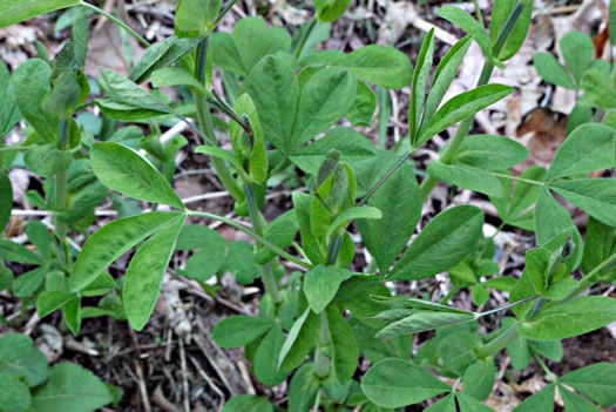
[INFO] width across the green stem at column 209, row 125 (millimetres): 6
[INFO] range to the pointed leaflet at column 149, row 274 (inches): 15.0
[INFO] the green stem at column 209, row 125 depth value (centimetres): 41.7
